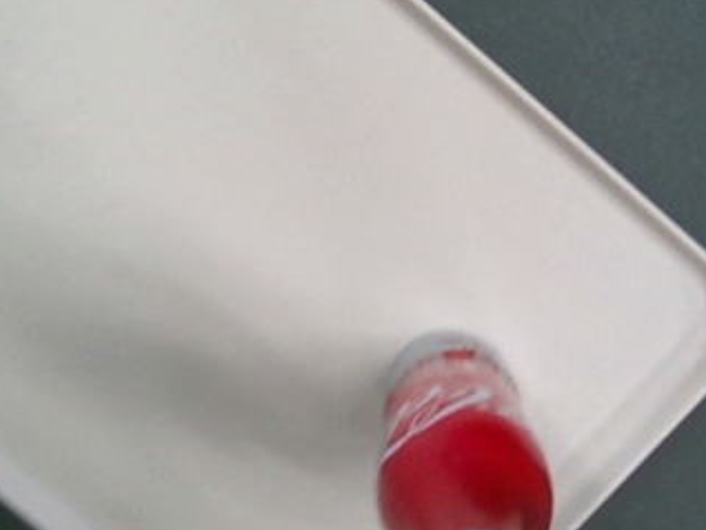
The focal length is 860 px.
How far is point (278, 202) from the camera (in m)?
0.333
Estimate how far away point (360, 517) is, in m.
0.349
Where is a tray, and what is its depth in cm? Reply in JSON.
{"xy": [94, 182], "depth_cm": 33.4}
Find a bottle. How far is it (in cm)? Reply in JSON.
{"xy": [465, 504], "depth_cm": 20.6}
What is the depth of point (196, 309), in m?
0.339
